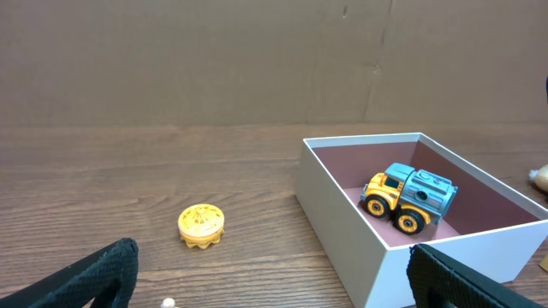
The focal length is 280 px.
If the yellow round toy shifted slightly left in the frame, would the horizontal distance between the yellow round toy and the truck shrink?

no

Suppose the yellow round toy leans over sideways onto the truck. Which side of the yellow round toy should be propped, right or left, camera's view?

right

